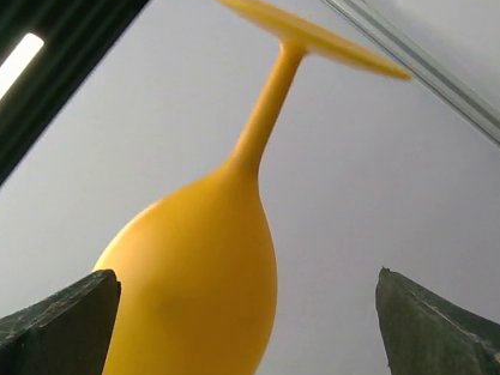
Measured from the fingertips, the stem located at (x=252, y=141) is 1.9 inches away.
